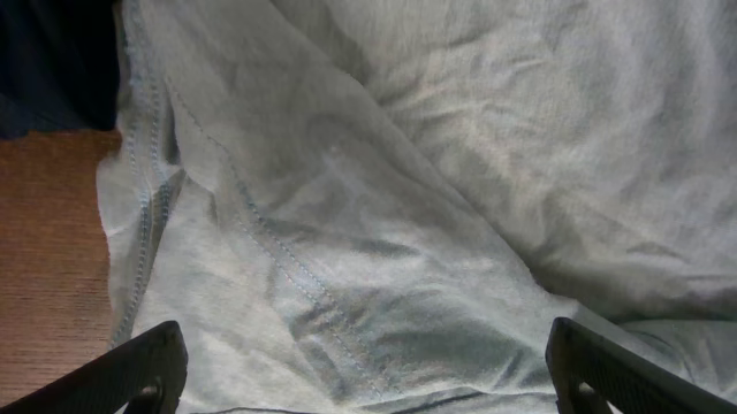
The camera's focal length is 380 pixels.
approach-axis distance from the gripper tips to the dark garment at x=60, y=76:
3.6 cm
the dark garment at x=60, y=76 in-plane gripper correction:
8.4 cm left and 6.0 cm up
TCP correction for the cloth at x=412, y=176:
1.4 cm right and 2.9 cm up
